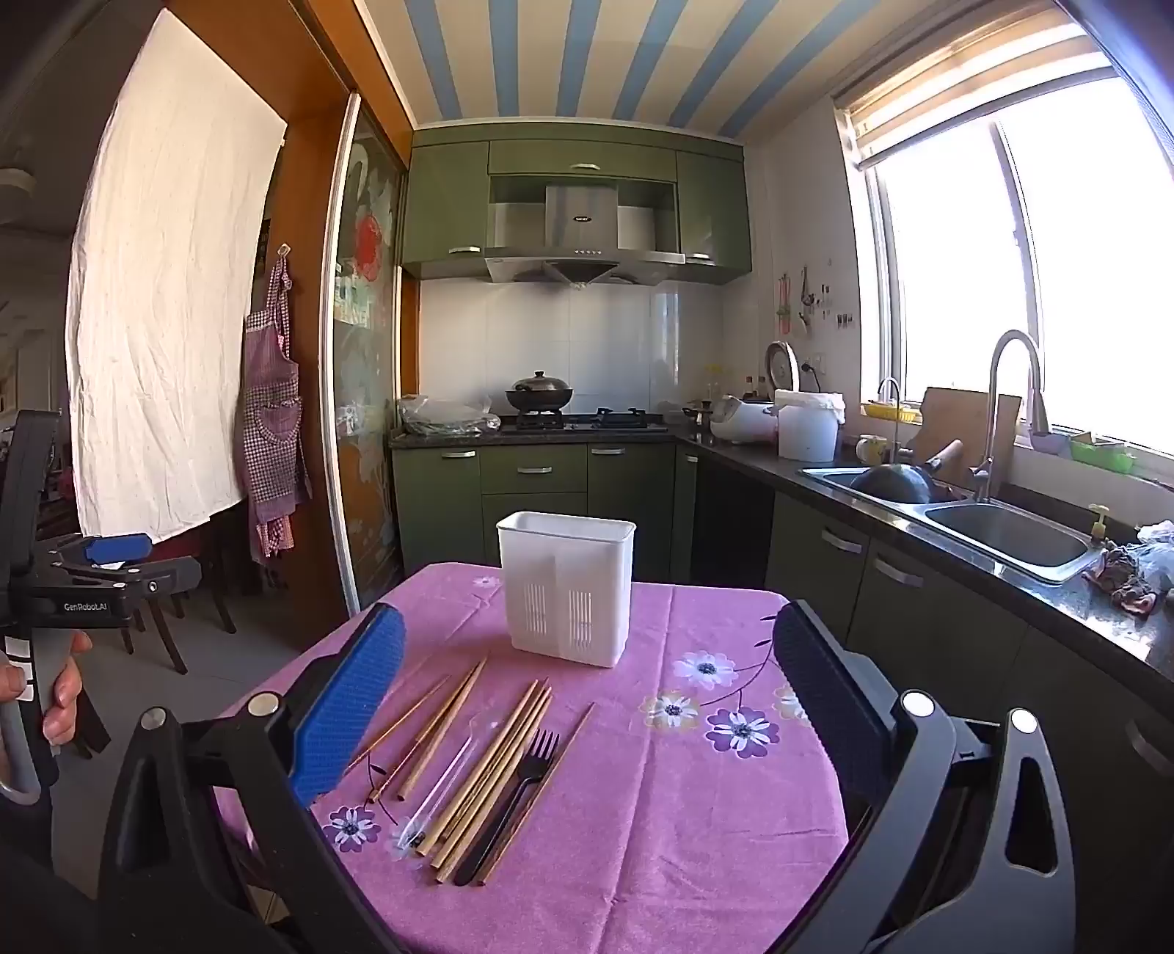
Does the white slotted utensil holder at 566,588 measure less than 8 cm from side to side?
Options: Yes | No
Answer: No
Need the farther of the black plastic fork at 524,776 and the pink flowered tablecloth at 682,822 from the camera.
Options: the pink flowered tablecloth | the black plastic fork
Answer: the black plastic fork
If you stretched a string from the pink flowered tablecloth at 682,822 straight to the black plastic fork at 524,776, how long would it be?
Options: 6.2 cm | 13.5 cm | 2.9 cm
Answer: 13.5 cm
